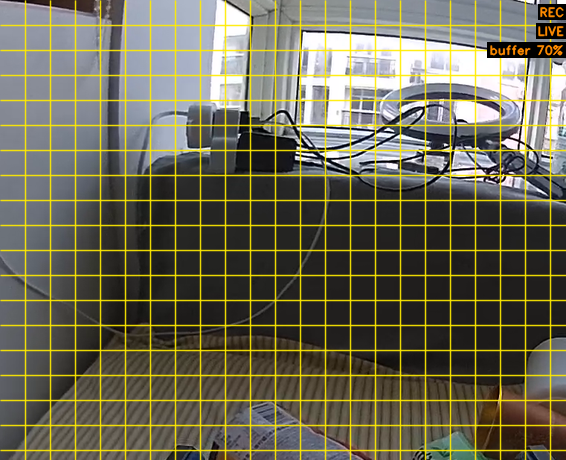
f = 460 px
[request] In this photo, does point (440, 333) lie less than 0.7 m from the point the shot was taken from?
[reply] yes
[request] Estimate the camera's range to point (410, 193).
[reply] 0.459 m
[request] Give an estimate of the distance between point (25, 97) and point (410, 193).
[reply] 0.401 m
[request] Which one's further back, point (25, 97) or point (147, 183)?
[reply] point (147, 183)
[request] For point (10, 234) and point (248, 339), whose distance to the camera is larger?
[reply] point (248, 339)
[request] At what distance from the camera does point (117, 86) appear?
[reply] 0.524 m
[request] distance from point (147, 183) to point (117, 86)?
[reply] 0.132 m
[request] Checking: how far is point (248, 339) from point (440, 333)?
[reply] 0.214 m
